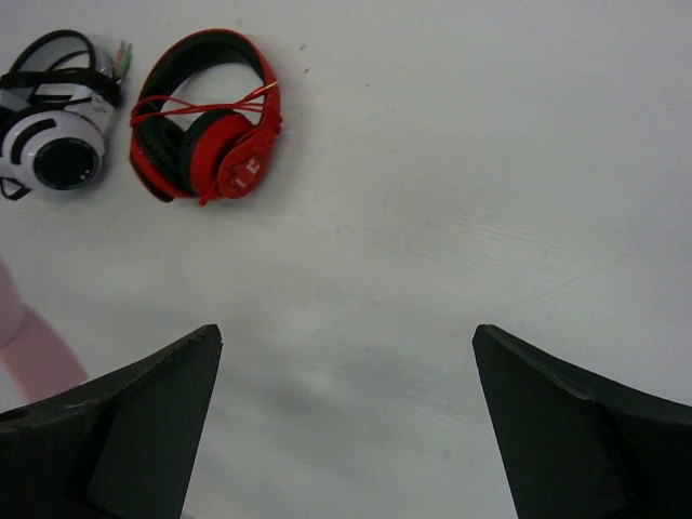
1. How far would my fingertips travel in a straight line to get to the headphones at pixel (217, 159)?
~28.5 cm
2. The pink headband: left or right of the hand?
left
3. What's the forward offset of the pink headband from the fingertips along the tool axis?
~1.2 cm
